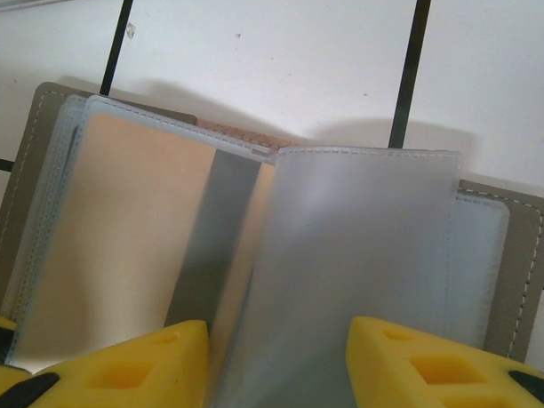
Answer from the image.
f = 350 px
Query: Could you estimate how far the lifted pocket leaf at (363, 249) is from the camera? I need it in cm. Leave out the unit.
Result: 9
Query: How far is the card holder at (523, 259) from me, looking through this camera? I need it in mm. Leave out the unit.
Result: 88
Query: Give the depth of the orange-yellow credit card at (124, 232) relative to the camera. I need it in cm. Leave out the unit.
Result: 10
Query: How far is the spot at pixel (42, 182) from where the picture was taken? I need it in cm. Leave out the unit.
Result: 11
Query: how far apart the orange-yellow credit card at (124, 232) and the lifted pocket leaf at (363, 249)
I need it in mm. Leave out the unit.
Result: 66
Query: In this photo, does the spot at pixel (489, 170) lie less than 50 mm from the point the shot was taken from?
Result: No.
